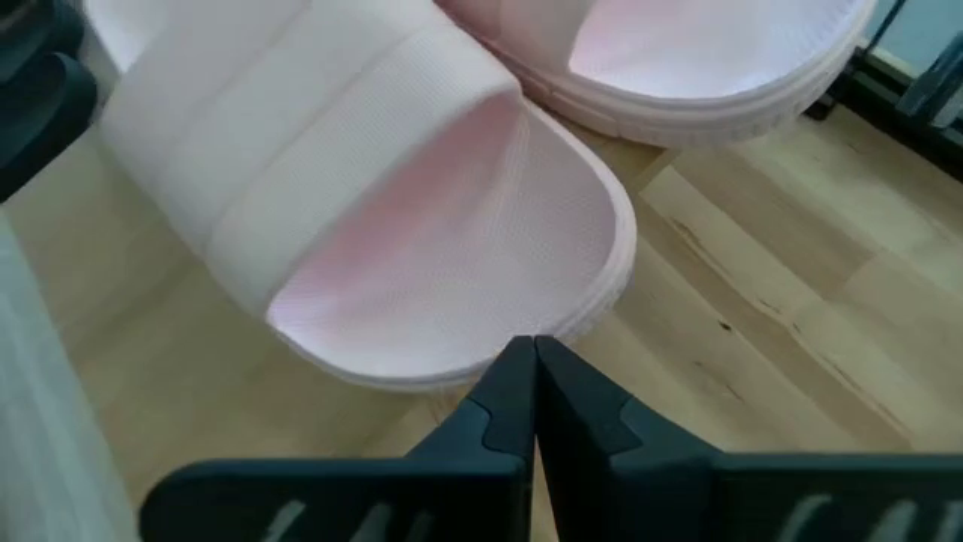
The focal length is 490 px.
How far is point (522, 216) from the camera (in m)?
0.130
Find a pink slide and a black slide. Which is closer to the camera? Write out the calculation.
Pink slide: pixel (306, 104), depth ≈ 11.7 cm
Black slide: pixel (48, 98), depth ≈ 43.1 cm
Compare the depths: 11.7 < 43.1
Closer: pink slide
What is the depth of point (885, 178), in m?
0.273
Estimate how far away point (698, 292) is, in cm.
27.7
